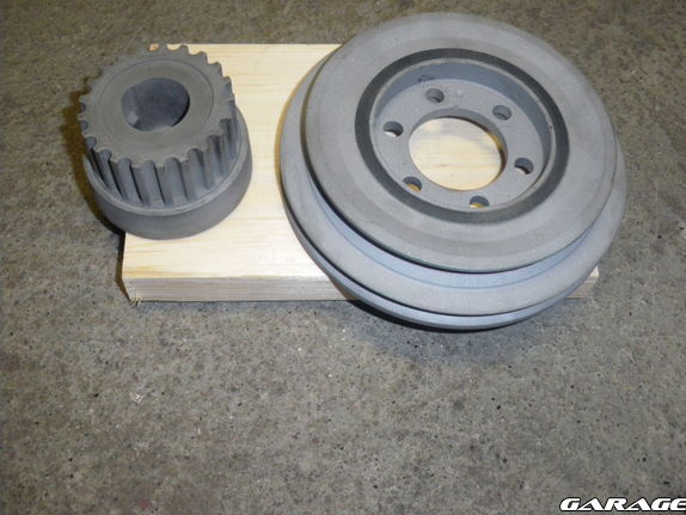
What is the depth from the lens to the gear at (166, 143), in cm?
34.9
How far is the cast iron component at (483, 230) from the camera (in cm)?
36.9
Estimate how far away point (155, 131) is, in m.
0.322
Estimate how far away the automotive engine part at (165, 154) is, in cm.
34.9
